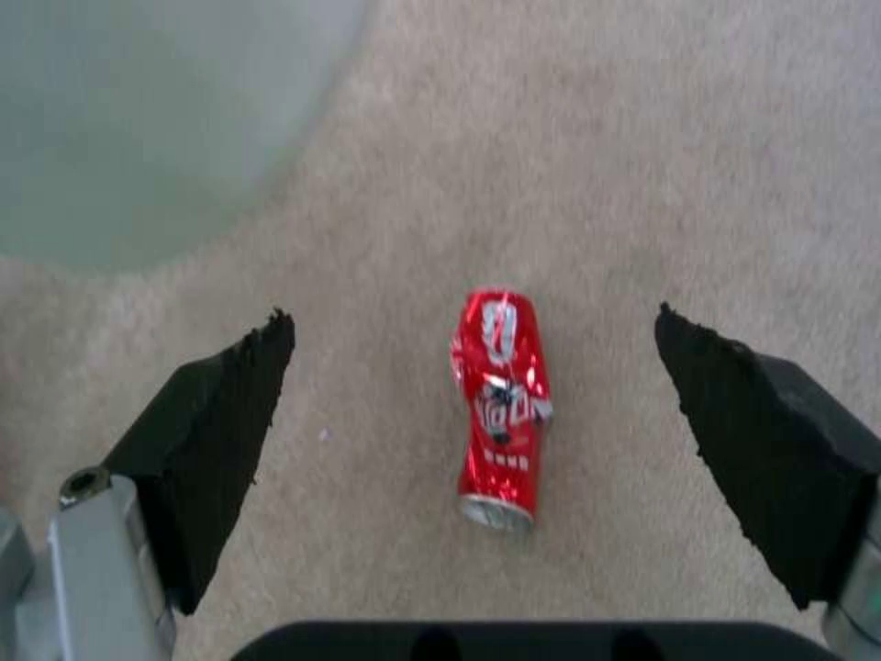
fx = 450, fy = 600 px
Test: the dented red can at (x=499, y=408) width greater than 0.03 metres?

yes

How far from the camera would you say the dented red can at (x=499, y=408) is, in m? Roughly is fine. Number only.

0.31

